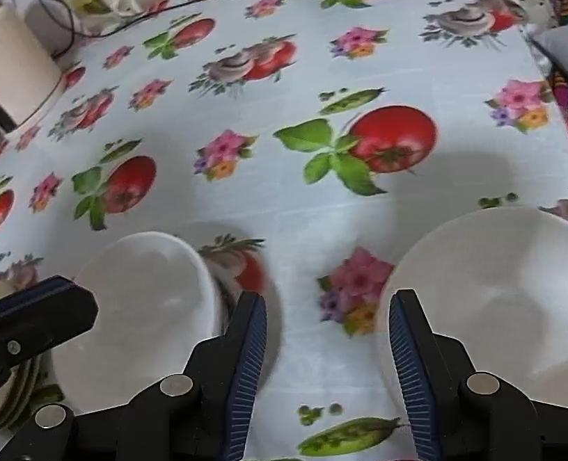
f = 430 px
Let me know the depth of the spot at (515, 106). ~0.274 metres
Which one's nearer, the spot at (122, 311) or the spot at (175, 430)? The spot at (175, 430)
Say the depth of the spot at (213, 83). ~0.425 metres
